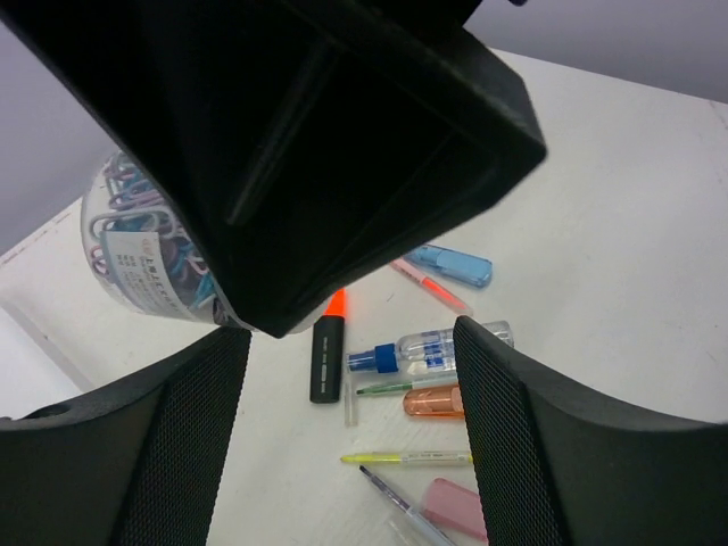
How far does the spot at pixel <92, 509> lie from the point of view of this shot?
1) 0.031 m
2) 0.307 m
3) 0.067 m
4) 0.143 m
3) 0.067 m
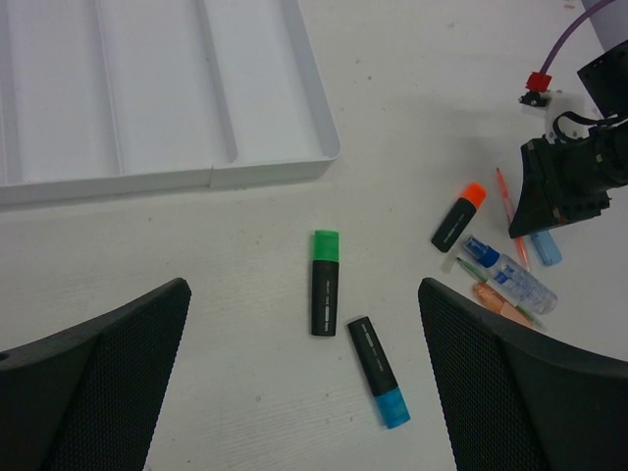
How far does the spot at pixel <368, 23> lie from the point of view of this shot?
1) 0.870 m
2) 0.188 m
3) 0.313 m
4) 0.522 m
4) 0.522 m
